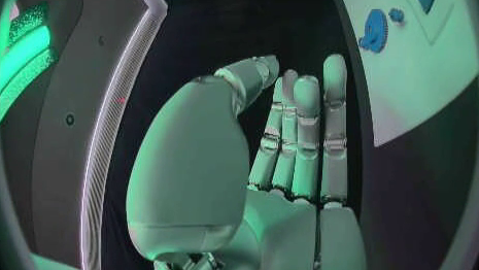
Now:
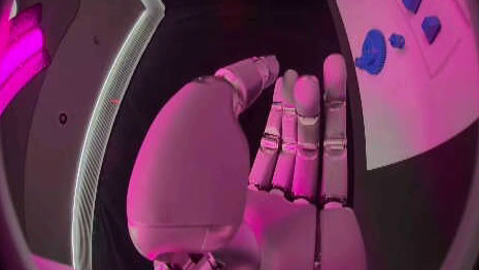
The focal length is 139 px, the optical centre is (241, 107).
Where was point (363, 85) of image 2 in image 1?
[367, 64]
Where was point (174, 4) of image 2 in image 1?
[177, 2]
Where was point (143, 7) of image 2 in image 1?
[146, 6]
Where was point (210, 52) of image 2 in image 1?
[215, 46]
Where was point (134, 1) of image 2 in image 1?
[136, 1]
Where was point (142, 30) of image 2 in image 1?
[146, 29]
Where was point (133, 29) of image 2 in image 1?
[136, 29]
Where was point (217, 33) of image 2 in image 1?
[221, 27]
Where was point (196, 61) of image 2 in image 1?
[200, 56]
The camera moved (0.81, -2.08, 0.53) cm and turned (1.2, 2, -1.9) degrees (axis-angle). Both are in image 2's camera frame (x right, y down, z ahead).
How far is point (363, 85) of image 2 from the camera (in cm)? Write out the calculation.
Same point in image 1: (367, 64)
Lens distortion: too large to triangulate
Estimated depth ≈ 21.1 cm
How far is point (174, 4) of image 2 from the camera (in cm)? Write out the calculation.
Same point in image 1: (177, 2)
Lens distortion: too large to triangulate
Estimated depth ≈ 139.7 cm
